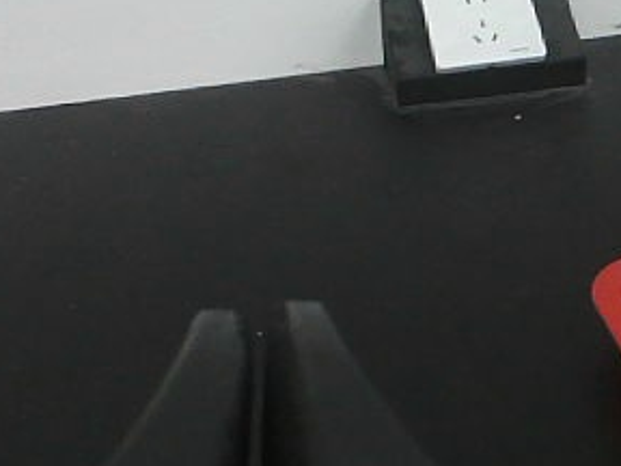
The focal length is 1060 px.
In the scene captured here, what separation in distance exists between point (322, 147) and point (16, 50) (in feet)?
0.936

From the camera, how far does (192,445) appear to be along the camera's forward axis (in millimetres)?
88

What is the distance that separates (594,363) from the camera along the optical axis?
55.1 cm

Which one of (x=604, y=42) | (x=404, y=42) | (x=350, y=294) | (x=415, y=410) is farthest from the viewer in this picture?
(x=604, y=42)

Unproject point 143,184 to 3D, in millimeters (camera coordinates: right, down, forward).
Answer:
(-120, -35, 763)

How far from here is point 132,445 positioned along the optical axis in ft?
0.285

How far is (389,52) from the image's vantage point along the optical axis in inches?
32.85

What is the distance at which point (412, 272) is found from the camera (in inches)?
25.07

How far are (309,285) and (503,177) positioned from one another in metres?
0.169

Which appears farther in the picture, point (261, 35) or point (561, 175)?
point (261, 35)

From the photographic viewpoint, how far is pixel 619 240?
0.645 meters

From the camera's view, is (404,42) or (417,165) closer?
(417,165)

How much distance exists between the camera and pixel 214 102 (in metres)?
0.869

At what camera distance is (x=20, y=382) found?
0.584 metres

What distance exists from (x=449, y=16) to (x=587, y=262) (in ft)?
0.926

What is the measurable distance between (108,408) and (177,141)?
0.303 meters

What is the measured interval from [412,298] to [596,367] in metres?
0.110

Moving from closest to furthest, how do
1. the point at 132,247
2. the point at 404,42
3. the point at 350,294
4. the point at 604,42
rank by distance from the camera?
1. the point at 350,294
2. the point at 132,247
3. the point at 404,42
4. the point at 604,42

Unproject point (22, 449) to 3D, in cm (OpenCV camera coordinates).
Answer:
(-14.3, 10.7, 53.8)

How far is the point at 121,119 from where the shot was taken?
857 millimetres

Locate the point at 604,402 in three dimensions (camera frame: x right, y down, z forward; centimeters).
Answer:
(13.9, 7.9, 52.7)

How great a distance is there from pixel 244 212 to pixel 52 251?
129mm

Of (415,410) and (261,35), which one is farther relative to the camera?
(261,35)
